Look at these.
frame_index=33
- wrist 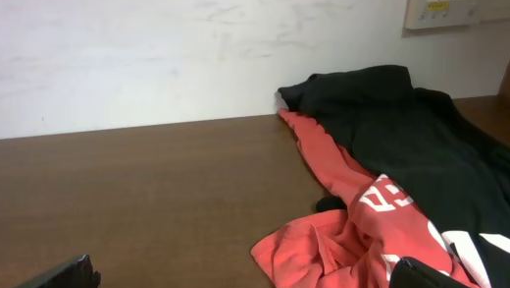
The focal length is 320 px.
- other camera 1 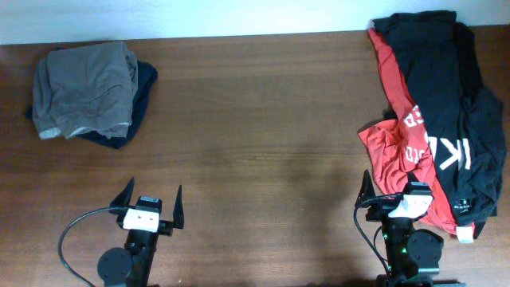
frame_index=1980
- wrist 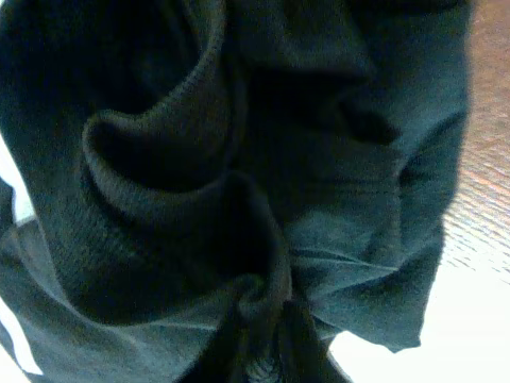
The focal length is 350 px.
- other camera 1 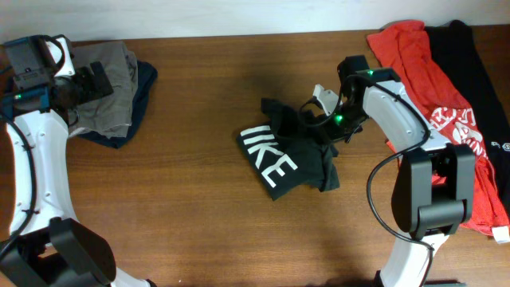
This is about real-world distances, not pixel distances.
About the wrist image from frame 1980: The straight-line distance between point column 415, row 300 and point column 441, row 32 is eleven centimetres.
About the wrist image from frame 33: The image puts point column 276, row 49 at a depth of fifty-seven centimetres.
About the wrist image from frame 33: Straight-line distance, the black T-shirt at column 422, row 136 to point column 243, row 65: thirty-one centimetres.
